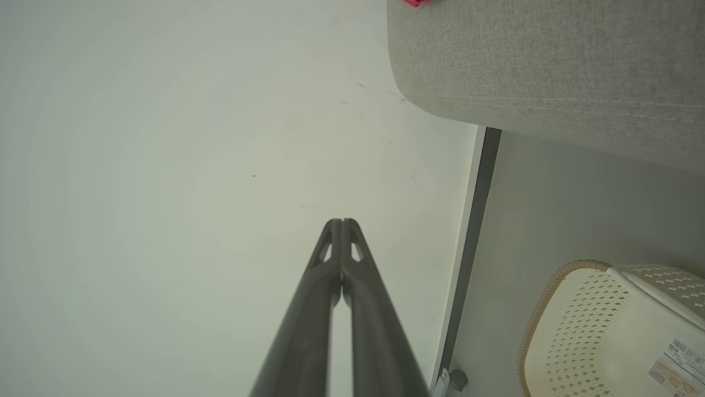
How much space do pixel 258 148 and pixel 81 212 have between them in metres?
0.431

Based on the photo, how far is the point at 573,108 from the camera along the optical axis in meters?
0.156

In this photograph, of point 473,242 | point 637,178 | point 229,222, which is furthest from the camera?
point 473,242

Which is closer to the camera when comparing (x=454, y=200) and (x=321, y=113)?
(x=321, y=113)

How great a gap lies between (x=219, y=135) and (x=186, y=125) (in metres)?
0.065

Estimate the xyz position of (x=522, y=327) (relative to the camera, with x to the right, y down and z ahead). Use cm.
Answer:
(41.5, 26.5, 65.2)

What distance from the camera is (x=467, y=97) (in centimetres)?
25.0

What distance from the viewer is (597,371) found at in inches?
17.89

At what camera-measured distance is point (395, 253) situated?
0.768m

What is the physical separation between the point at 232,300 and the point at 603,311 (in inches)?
32.46

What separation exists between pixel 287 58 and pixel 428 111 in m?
0.301

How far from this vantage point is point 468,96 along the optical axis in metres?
0.246

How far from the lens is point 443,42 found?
9.37 inches

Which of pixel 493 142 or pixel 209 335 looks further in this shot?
pixel 209 335

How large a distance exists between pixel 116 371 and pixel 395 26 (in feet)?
3.933

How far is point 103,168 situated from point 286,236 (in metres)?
0.415

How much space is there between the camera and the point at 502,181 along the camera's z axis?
0.671 meters

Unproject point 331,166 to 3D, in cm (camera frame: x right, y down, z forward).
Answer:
(-5.1, -12.3, 62.6)

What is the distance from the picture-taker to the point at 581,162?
46.9cm

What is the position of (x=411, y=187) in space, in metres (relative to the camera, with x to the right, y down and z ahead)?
(0.145, -0.081, 0.678)

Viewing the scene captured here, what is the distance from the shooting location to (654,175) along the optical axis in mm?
362

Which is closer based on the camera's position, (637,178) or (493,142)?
(637,178)

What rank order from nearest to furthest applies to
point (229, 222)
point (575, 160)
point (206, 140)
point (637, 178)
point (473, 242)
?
point (637, 178) → point (575, 160) → point (206, 140) → point (229, 222) → point (473, 242)
